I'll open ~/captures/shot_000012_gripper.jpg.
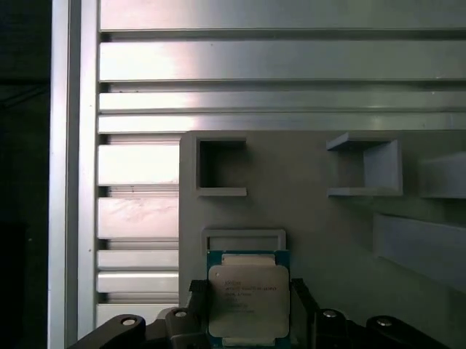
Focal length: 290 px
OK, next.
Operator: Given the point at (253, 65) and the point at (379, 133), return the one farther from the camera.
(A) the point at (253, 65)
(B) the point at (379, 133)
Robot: A
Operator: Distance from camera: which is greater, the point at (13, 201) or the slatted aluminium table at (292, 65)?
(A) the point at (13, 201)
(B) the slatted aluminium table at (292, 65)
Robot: A
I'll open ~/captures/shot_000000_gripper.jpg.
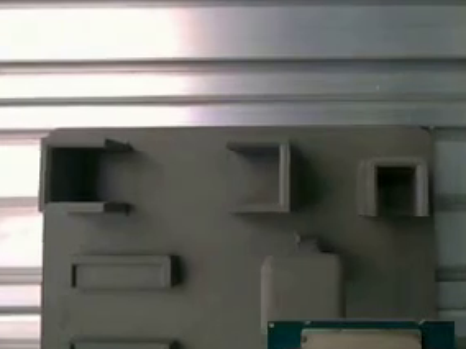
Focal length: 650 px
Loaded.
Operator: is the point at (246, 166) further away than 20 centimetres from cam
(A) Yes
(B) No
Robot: A
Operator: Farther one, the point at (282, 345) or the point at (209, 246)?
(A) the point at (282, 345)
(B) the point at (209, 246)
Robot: B
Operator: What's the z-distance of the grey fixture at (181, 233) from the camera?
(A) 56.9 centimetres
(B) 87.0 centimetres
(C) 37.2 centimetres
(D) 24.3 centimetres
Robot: C
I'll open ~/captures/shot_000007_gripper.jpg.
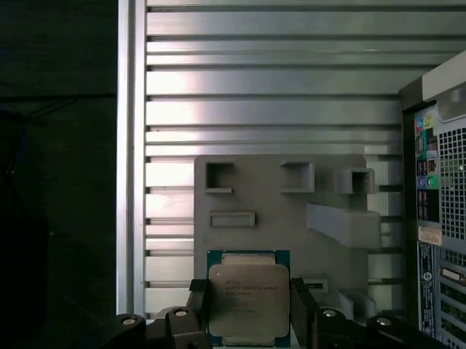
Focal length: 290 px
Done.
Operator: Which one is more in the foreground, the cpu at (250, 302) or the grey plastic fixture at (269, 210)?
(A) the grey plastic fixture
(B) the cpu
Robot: B
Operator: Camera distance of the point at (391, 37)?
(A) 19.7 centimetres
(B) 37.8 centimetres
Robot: B
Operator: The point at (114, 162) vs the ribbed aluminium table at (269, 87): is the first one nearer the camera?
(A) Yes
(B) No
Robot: B
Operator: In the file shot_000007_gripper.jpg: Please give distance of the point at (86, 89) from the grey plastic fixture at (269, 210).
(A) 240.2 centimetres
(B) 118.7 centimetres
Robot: B
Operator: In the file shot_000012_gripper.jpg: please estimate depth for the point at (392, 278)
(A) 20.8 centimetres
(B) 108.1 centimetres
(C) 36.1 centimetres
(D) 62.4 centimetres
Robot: A
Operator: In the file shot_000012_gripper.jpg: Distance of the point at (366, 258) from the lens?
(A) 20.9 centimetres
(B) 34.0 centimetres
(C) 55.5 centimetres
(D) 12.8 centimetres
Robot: A
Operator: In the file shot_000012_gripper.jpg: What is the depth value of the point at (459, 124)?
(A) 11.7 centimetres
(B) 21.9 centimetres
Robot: B
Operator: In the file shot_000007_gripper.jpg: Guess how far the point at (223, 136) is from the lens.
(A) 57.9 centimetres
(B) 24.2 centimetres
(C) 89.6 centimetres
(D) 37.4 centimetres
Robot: D
